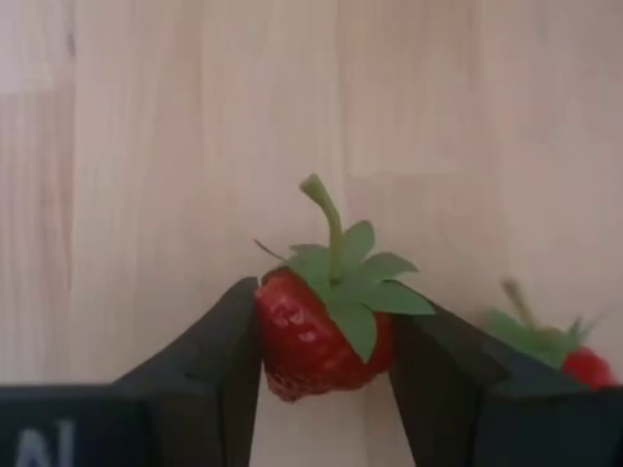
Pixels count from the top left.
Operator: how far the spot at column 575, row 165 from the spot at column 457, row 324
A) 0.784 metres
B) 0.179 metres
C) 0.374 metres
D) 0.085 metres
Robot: D
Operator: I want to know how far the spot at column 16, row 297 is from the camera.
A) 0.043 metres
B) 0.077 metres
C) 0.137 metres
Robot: C
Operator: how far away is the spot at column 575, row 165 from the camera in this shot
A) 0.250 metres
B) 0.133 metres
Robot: B
